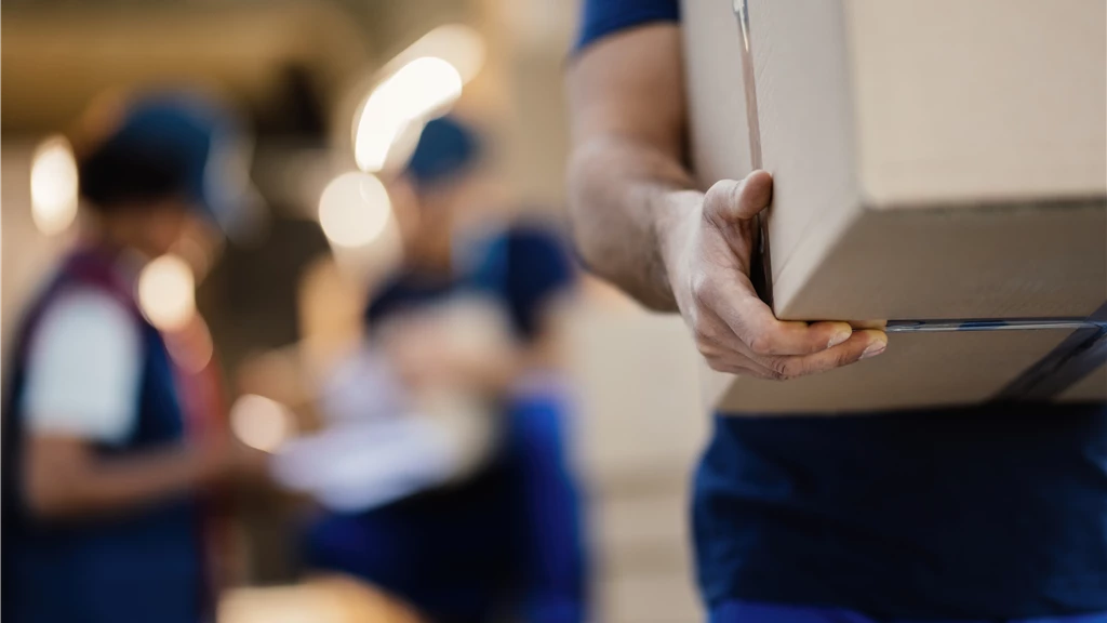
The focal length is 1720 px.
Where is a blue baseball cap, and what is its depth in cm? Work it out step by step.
Location: (171, 158)
Opposite edges: (87, 153), (248, 164)
Span in pixels = sqrt((248 - 87)^2 + (164 - 153)^2) = 161 px
Actual span ≈ 25.0 cm
Distance from the camera = focal length * actual span / span in pixels = 1720 * 25.0 / 161 = 267.1 cm
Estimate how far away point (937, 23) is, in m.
1.360
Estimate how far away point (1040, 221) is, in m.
1.353
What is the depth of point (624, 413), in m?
3.152
